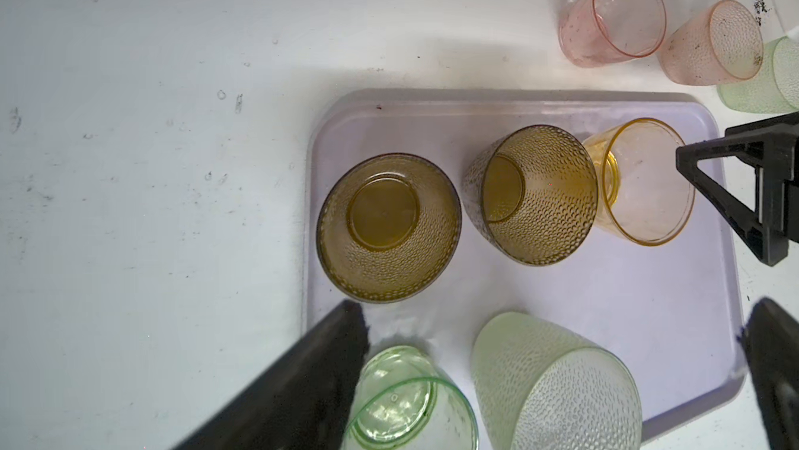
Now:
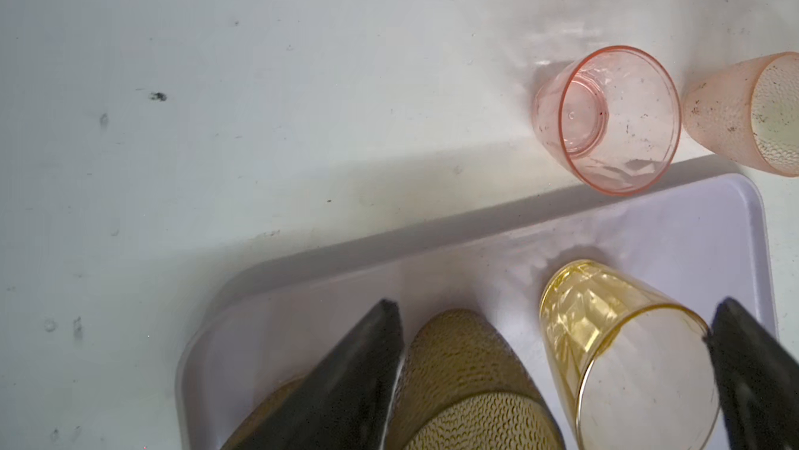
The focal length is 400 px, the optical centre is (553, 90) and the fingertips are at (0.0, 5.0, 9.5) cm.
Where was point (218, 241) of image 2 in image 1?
[341, 65]
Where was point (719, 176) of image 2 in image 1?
[686, 104]
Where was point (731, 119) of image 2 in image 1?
[696, 41]
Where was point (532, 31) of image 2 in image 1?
out of view
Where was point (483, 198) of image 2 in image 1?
[522, 82]
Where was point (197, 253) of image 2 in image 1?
[326, 69]
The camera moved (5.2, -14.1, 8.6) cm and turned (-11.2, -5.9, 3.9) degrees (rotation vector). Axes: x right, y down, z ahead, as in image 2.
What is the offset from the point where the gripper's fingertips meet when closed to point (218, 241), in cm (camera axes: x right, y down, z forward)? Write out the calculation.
Same point in image 1: (341, 65)
Lens distortion: small
With the camera's turn undone = (341, 65) rotated by (11.2, 5.9, -3.9) degrees = (382, 1)
Parallax in y = 1 - 241 = -240 px
Pixels from centre = 1 - 90 = -89 px
Depth = (focal length * move down - pixels from centre * move ahead) / parallax = (400 * (-14.1) - (-89) * 8.6) / (-240) = (-5640 - (-765.4)) / (-240) = -4874.6 / (-240) = 20.3 cm
Right of the camera: about -17.1 cm
Down from the camera: about 7.2 cm
From the fingertips = (right, down, depth) - fingertips = (-17.1, 7.2, 20.3) - (0.0, 5.0, 9.5) = (-17.1, 2.2, 10.8) cm
Is that point where the fingertips would close? no
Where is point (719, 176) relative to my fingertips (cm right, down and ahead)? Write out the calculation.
Same point in image 1: (686, 104)
Lens distortion: small
With the camera's turn undone = (686, 104) rotated by (11.2, 5.9, -3.9) degrees = (734, 13)
Parallax in y = 13 - 176 = -163 px
Pixels from centre = 13 - 90 = -77 px
Depth = (focal length * move down - pixels from centre * move ahead) / parallax = (400 * (-14.1) - (-77) * 8.6) / (-163) = (-5640 - (-662.2)) / (-163) = -4977.8 / (-163) = 30.5 cm
Right of the camera: about 12.7 cm
Down from the camera: about 6.2 cm
From the fingertips = (right, down, depth) - fingertips = (12.7, 6.2, 30.5) - (0.0, 5.0, 9.5) = (12.7, 1.2, 21.0) cm
Is that point where the fingertips would close? no
